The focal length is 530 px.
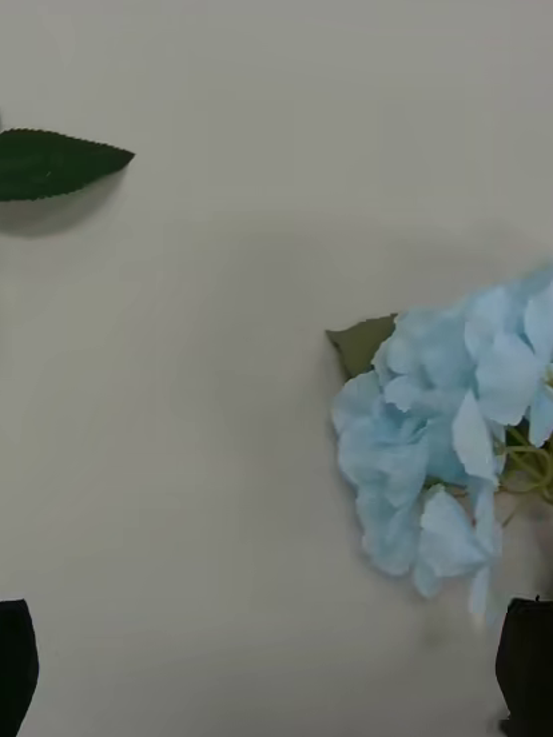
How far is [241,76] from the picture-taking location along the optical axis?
275mm

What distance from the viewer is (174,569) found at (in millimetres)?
223

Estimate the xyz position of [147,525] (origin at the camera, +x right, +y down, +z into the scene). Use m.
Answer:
(-0.055, 0.067, 0.224)

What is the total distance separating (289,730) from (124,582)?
9.4 cm

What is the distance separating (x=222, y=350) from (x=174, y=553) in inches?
3.63

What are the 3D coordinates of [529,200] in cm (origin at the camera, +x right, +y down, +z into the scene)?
(15.0, -10.0, 30.9)

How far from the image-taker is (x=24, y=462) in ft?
0.71

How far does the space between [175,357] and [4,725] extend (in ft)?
0.54

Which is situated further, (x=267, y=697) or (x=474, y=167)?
(x=474, y=167)

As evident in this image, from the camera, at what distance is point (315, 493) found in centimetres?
24.5

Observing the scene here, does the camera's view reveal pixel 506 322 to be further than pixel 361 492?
No

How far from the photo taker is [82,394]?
0.23 m

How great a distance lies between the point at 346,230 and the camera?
274mm

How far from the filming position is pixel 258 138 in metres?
0.27

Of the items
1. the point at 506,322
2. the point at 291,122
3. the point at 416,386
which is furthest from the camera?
the point at 291,122

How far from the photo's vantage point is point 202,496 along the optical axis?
23.2cm

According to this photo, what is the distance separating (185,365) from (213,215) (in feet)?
0.25

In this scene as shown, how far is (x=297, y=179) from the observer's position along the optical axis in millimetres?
272

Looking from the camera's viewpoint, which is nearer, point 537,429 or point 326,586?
point 537,429

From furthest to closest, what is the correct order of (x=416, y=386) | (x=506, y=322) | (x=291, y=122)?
1. (x=291, y=122)
2. (x=416, y=386)
3. (x=506, y=322)

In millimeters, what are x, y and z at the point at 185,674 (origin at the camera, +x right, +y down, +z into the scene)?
(-38, 127, 217)

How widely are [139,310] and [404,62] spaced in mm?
218

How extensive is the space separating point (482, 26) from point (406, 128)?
0.10 m
